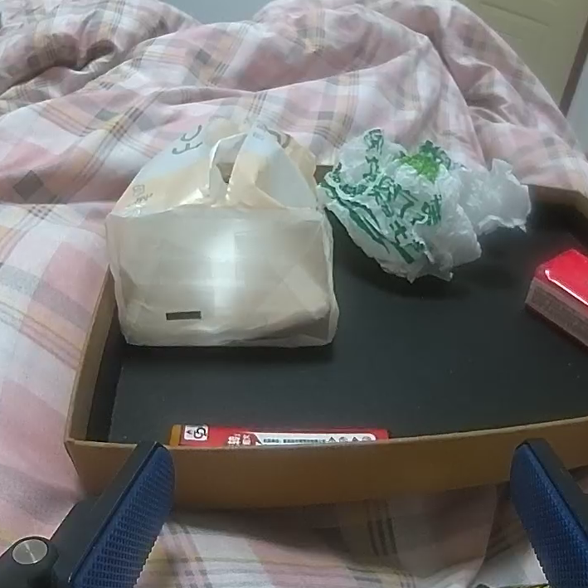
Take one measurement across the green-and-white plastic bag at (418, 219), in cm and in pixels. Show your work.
True size: about 6.9 cm
Opposite edges: (404, 277), (437, 146)
Apparent size = sqrt((437 - 404)^2 + (277 - 146)^2) = 135 px
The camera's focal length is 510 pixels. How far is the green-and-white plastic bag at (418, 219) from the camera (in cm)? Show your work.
Distance from the camera = focal length * true size / apparent size = 510 * 6.9 / 135 = 26.1 cm
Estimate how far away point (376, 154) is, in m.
0.26
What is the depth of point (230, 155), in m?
0.18
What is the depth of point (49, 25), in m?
0.42
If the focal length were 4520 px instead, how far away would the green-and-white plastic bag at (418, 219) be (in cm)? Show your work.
Distance from the camera = focal length * true size / apparent size = 4520 * 6.9 / 135 = 231.0 cm
